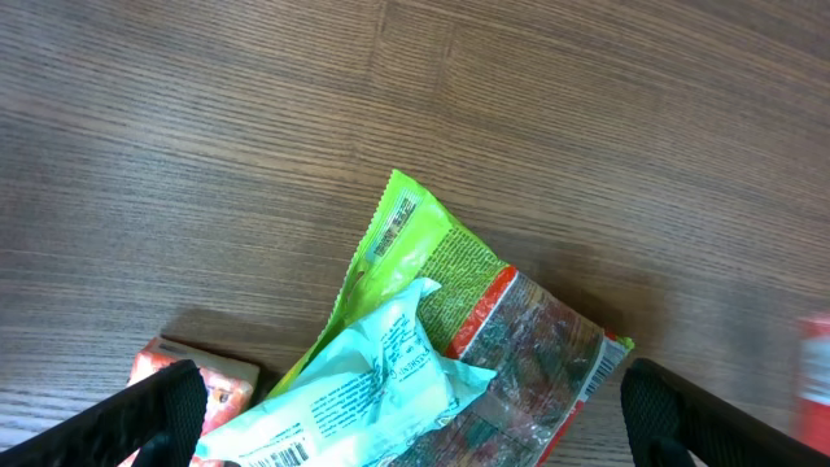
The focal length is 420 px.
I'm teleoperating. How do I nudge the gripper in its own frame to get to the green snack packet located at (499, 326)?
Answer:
Right by 45 mm; down by 68 mm; forward by 106 mm
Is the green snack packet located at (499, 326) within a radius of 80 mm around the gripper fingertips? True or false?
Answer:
False
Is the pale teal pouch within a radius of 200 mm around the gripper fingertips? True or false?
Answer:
True
